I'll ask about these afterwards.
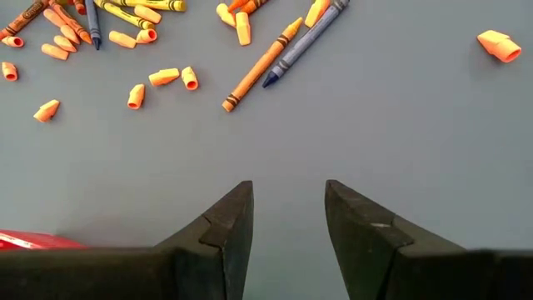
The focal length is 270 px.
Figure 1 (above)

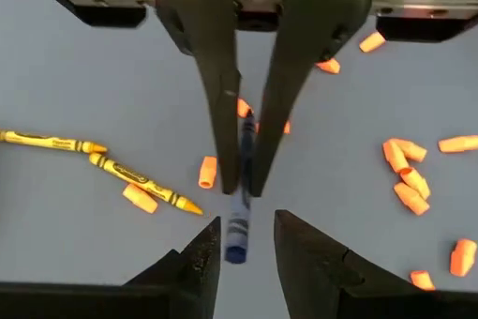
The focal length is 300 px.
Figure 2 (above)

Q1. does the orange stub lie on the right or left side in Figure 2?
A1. right

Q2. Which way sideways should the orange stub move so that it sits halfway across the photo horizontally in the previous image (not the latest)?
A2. left

